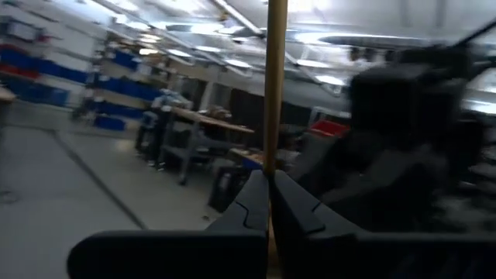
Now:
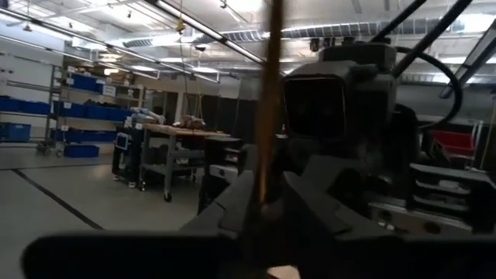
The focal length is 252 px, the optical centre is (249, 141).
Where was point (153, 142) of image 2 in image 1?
[177, 126]
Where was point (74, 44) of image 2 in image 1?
[118, 21]
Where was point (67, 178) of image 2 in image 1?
[93, 147]
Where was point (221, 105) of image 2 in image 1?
[248, 100]
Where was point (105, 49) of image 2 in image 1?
[146, 29]
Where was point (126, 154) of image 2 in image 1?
[151, 133]
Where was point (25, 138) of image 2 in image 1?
[63, 102]
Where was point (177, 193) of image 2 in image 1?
[192, 178]
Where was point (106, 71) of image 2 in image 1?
[143, 51]
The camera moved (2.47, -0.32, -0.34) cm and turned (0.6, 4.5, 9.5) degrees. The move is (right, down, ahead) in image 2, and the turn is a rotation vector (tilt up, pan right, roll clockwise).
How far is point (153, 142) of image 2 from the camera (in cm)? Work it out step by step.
Match in image 1: (177, 126)
Lens distortion: small
Without the rotation = (177, 126) rotated by (-0.6, -4.5, -9.5) degrees = (154, 142)
Shift in x = 154 - 153 = 1 px, too small to triangulate
Estimated depth ≈ 389.4 cm
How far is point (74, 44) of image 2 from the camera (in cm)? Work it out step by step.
Match in image 1: (118, 21)
Lens distortion: small
Without the rotation = (118, 21) rotated by (-0.6, -4.5, -9.5) degrees = (73, 44)
Shift in x = 73 - 74 = -1 px, too small to triangulate
Estimated depth ≈ 524.3 cm
